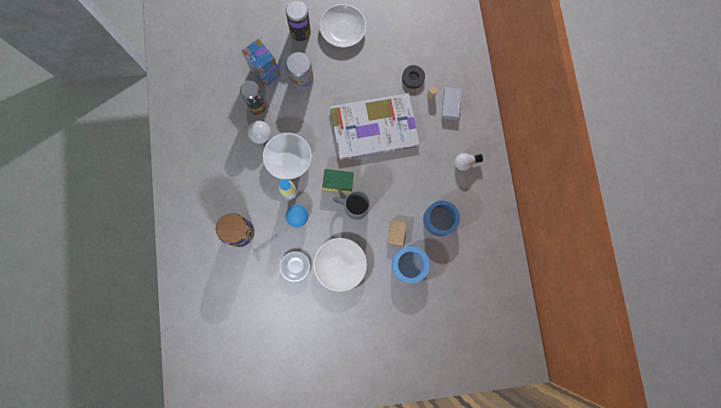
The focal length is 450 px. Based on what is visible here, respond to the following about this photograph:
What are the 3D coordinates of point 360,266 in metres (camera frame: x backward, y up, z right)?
(-1.311, -0.181, -0.001)

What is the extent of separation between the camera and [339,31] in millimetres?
1442

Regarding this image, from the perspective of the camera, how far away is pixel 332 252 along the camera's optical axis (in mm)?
1323

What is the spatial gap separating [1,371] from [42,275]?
441 millimetres

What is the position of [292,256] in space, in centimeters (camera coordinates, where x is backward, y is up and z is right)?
(-131.2, -15.1, -19.8)

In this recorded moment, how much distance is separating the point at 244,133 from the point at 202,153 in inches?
5.43

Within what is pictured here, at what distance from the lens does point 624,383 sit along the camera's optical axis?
940mm

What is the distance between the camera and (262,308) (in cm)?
129.4

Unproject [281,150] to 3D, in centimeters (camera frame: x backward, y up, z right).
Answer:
(-137.0, 16.0, -23.7)

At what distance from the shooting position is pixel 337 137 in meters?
1.367

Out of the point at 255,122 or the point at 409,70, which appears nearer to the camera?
the point at 255,122

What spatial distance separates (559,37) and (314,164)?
729 mm

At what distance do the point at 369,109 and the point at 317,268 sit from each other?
50.4 centimetres

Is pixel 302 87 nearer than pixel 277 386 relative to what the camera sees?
No

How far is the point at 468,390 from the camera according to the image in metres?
1.277

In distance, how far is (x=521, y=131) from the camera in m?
1.290

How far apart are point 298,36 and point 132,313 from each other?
1493 millimetres

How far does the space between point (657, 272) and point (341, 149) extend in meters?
1.789

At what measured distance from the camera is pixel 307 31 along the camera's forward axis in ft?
4.576

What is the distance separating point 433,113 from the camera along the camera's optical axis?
141.2 cm
